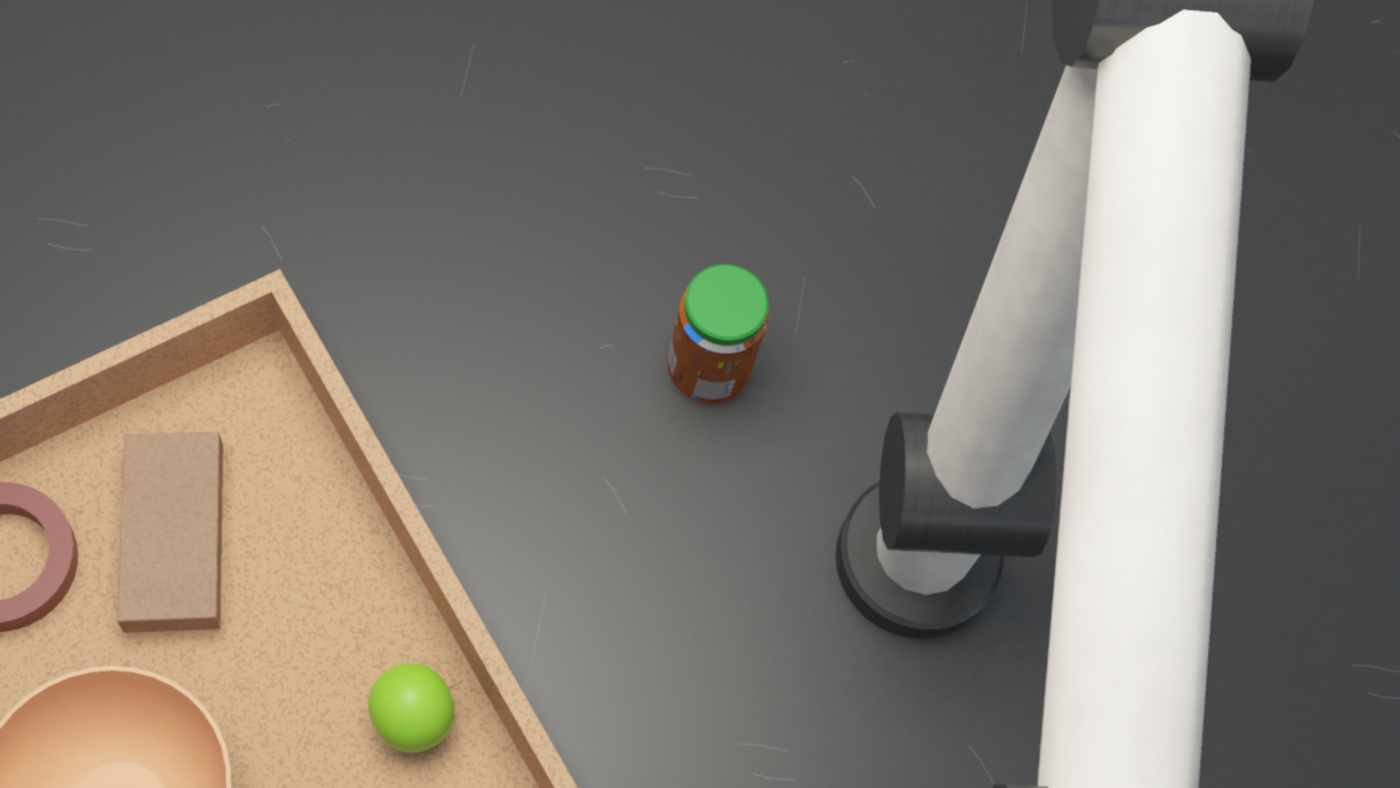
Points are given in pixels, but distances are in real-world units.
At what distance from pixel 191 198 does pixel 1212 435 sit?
98.4 centimetres

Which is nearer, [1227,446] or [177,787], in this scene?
[177,787]

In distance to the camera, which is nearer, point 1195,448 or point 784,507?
point 1195,448

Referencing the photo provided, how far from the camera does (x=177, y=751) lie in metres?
1.489

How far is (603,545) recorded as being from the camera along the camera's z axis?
1.604 metres

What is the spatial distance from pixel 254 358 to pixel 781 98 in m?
0.508

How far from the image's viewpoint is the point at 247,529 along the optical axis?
5.168 feet

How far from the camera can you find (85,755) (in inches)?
58.59

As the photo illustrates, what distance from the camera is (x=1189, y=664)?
3.154 ft

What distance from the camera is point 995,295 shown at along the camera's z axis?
49.36 inches

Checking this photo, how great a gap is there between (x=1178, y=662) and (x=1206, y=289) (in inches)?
7.08

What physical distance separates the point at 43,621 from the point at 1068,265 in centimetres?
82.3

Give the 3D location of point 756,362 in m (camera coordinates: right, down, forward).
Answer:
(0.047, -0.026, 1.680)

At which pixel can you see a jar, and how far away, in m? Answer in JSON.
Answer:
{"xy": [718, 333], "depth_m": 1.545}

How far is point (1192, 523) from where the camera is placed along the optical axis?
96.9 centimetres

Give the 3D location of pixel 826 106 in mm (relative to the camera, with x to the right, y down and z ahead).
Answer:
(111, -251, 1782)

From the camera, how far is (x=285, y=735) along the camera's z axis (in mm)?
1517
